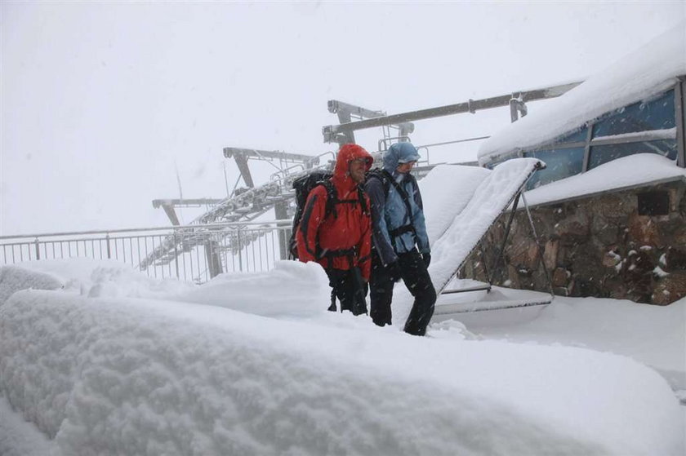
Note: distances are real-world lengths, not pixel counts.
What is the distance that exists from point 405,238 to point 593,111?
2713 millimetres

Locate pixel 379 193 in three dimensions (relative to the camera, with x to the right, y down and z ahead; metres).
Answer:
(0.28, -0.27, 3.82)

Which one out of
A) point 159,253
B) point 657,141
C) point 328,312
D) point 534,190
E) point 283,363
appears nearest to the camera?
point 283,363

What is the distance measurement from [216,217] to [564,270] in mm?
12283

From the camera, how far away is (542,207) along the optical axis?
5.69m

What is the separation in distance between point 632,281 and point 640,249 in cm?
30

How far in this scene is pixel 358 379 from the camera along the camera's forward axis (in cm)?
106

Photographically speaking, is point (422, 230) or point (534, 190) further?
point (534, 190)

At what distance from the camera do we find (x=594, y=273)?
495cm

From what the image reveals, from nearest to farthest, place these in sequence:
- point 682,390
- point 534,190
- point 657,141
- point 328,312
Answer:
1. point 328,312
2. point 682,390
3. point 657,141
4. point 534,190

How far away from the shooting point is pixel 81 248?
8734mm

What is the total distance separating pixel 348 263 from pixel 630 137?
10.2 ft

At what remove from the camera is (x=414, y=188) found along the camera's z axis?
4.09m

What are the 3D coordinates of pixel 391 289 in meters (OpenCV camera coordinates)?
(0.40, 0.51, 4.03)

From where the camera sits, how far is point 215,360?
51.5 inches

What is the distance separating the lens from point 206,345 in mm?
1369

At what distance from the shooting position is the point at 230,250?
8.89 m

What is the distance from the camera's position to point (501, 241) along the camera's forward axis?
649 centimetres

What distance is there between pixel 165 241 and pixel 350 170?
636 centimetres

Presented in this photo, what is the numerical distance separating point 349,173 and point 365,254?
637 mm

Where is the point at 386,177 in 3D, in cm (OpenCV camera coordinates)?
(36, -41, 401)

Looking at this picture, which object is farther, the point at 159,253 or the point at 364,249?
the point at 159,253

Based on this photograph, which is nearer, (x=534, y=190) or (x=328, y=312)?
(x=328, y=312)
